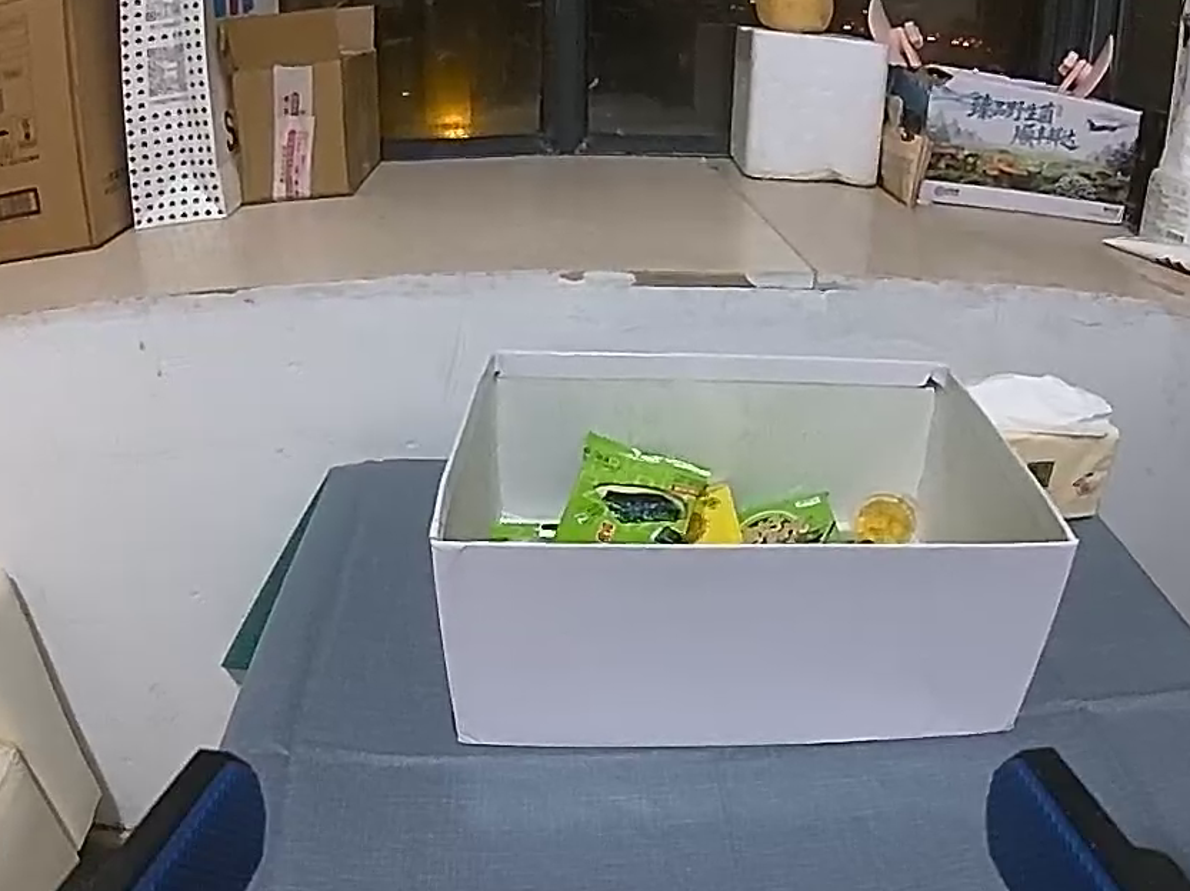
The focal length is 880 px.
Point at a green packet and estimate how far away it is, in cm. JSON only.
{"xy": [636, 496], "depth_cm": 52.2}
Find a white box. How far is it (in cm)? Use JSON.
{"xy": [565, 644], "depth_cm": 37.7}
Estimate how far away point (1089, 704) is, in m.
0.43
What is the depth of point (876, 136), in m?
0.94
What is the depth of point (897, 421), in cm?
54.6
